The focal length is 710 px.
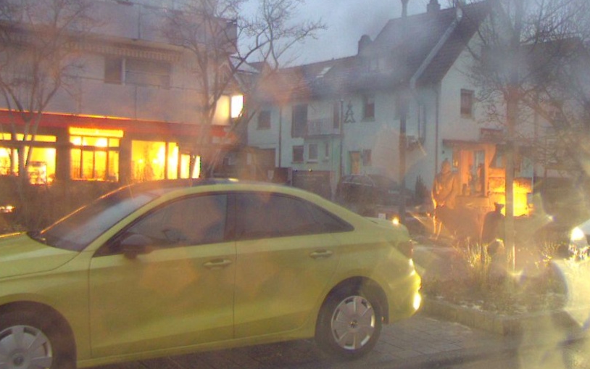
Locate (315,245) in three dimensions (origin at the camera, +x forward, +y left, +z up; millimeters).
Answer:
(5769, -162, -469)

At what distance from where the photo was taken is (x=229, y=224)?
5.59 metres

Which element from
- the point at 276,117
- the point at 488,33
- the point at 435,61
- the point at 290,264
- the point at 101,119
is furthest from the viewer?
the point at 276,117

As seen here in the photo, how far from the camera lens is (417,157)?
3757 cm

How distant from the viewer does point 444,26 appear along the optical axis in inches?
359

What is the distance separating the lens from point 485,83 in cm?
858

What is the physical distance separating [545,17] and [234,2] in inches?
225

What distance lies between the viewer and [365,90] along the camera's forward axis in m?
41.0

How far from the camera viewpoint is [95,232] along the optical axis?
5.01 meters

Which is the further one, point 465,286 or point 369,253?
point 465,286

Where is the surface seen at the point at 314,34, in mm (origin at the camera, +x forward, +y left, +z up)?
(11475, -316, 2338)

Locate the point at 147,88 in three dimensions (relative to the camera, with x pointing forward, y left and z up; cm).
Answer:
(2626, 545, 343)

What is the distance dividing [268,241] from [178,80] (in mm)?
23787

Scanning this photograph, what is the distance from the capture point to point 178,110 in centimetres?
2693

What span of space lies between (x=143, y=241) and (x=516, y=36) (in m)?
5.29

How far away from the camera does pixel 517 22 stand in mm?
8035

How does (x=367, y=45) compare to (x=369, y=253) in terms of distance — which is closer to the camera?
(x=369, y=253)

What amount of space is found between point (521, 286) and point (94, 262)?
5.43 m

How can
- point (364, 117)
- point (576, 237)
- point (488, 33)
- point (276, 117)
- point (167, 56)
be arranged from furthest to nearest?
1. point (276, 117)
2. point (364, 117)
3. point (167, 56)
4. point (576, 237)
5. point (488, 33)

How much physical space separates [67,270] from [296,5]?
21.8 ft

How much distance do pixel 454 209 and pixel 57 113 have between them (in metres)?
15.0

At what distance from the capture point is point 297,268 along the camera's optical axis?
5.70 m
